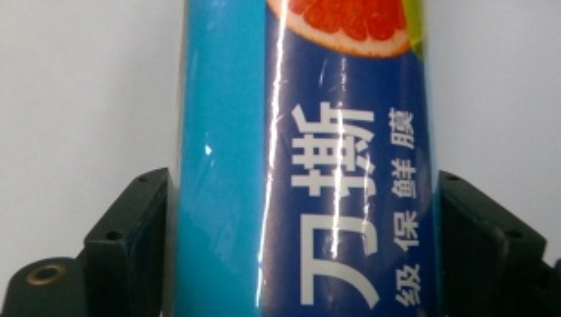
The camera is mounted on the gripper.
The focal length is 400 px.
As seen in the photo, which lies farther from the camera: the spot at pixel (505, 288) or the spot at pixel (530, 121)?
Options: the spot at pixel (505, 288) | the spot at pixel (530, 121)
the spot at pixel (530, 121)

depth from camera for the spot at pixel (250, 250)
Options: 2.5 inches | 4.4 inches | 1.4 inches
2.5 inches

Give me the depth of the spot at pixel (365, 53).
Options: 4.8 inches | 2.8 inches
2.8 inches

Give me the depth of the spot at pixel (283, 122).
Options: 1.3 inches | 2.6 inches
2.6 inches

